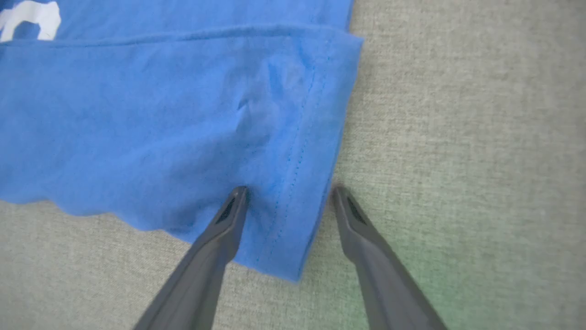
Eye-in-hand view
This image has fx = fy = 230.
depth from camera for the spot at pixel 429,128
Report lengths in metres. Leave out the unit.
0.091
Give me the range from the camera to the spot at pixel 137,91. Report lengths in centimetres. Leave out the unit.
11.5
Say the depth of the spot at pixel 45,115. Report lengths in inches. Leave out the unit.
4.9
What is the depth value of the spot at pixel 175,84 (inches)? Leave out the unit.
4.3
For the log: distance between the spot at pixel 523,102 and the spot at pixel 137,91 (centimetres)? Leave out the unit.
17.5
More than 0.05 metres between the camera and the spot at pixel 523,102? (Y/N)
Y.
